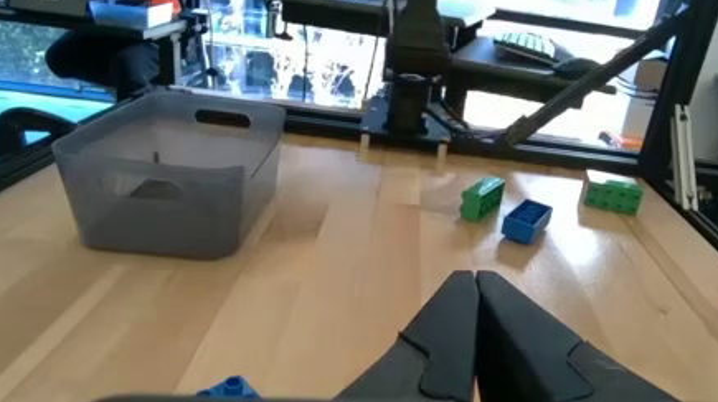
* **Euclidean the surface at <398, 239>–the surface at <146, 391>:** 26.3 cm
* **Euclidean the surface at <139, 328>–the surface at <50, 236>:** 14.8 cm
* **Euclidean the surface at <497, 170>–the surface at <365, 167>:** 18.6 cm
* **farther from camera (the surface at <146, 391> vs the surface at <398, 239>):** the surface at <398, 239>
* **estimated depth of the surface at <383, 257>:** 49.8 cm
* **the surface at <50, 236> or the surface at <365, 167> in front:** the surface at <50, 236>
